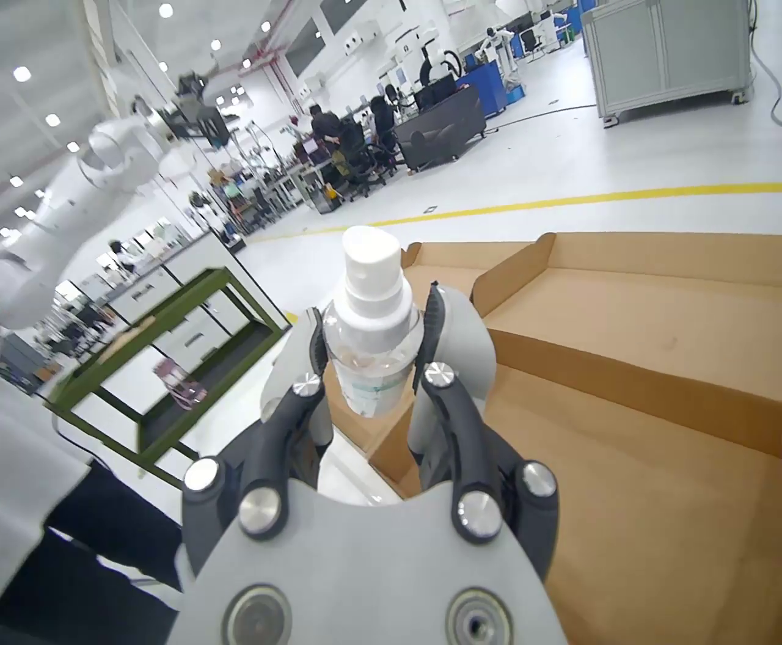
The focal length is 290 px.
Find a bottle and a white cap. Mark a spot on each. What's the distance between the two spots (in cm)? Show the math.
Bottle: pixel (373, 325), depth ≈ 9.5 cm
White cap: pixel (373, 301), depth ≈ 9.1 cm
Gap in the image plane ≈ 0.8 cm
Depth gap = 9.5 - 9.1 = 0.4 cm
Total distance = sqrt(gap in the image plane^2 + depth gap^2) = sqrt(0.8^2 + 0.4^2) = 0.9 cm
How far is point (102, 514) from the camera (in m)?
0.658
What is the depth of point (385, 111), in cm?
407.8
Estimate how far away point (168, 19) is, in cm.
407.7
